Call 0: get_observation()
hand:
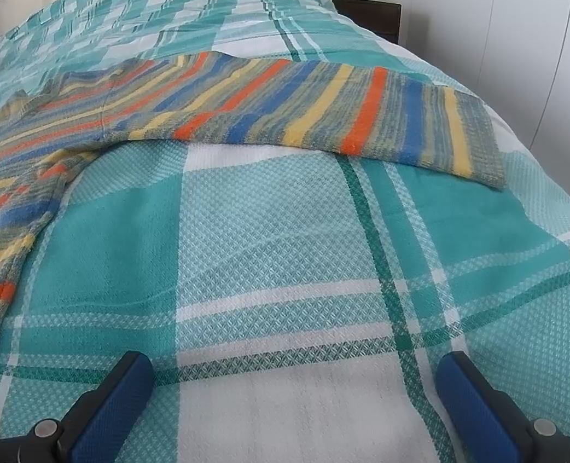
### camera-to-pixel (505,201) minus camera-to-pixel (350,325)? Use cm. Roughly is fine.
5 cm

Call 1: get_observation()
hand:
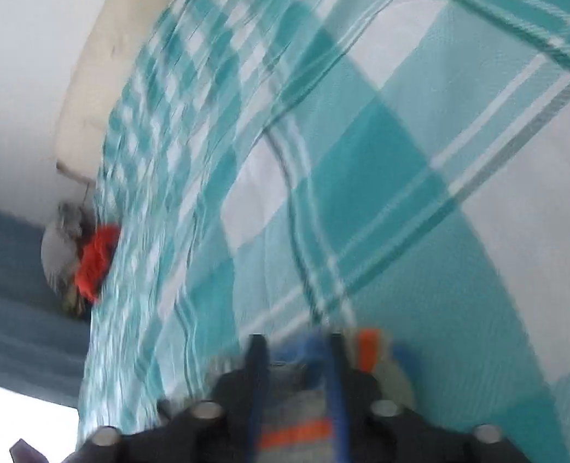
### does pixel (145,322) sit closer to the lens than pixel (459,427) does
no

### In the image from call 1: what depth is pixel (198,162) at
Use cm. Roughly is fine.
53 cm

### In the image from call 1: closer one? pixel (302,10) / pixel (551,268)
pixel (551,268)

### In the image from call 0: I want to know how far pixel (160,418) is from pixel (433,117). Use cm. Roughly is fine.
21 cm

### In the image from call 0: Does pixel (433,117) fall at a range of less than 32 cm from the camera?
yes

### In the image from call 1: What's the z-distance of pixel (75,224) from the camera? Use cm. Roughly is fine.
190 cm

